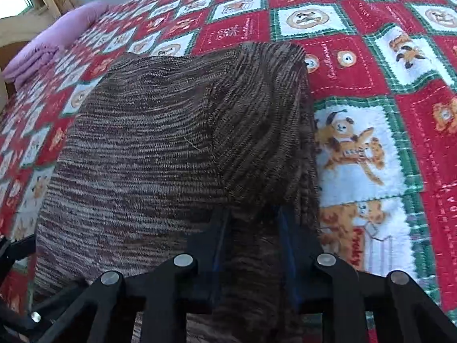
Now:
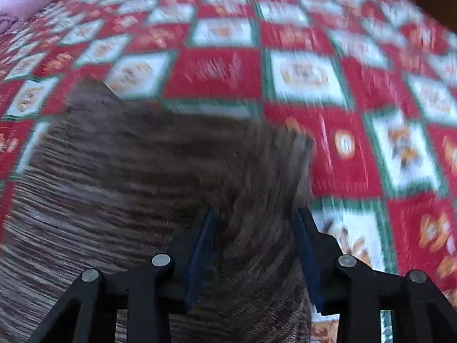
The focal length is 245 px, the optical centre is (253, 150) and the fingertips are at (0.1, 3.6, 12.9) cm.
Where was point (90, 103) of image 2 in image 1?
[124, 66]
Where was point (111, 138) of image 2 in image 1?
[139, 82]
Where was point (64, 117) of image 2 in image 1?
[105, 80]
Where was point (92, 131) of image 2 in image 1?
[125, 83]
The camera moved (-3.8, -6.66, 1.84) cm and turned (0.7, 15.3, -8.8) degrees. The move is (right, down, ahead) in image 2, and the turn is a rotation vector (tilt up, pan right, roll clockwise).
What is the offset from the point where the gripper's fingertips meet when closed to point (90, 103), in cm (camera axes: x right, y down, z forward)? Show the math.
In image 1: (124, 66)
Lens distortion: too large to triangulate
Estimated depth ≈ 16.8 cm
Right of the camera ≈ -13.5 cm
Down from the camera ≈ -3.8 cm
From the fingertips = (right, down, depth) - fingertips = (-13.5, -3.8, 16.8) - (0.1, 3.6, 12.9) = (-13.6, -7.4, 3.9) cm
Between the fingers? no
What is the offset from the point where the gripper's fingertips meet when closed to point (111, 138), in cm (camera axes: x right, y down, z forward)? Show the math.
In image 1: (139, 82)
Lens distortion: too large to triangulate
Estimated depth ≈ 15.3 cm
Right of the camera ≈ -10.1 cm
Down from the camera ≈ -0.8 cm
From the fingertips = (right, down, depth) - fingertips = (-10.1, -0.8, 15.3) - (0.1, 3.6, 12.9) = (-10.2, -4.4, 2.4) cm
Between the fingers? no
